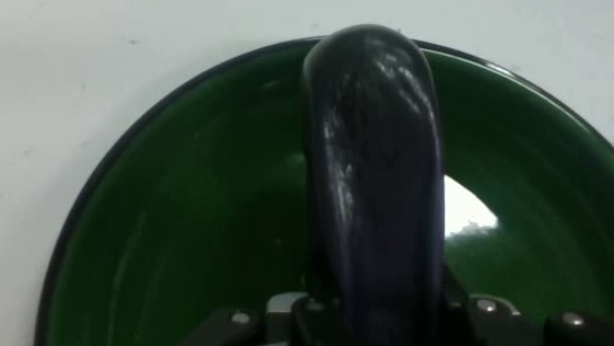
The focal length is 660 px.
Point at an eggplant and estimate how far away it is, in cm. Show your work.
Pixel: (379, 188)
Endpoints: (312, 207), (444, 198)
Size in pixels = sqrt((444 - 312)^2 + (207 - 198)^2) = 132 px
Physical size ≈ 3.2 cm
Depth = focal length * physical size / size in pixels = 660 * 3.2 / 132 = 16.0 cm
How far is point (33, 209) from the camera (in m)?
0.26
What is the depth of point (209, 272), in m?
0.24
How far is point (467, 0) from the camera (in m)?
0.30
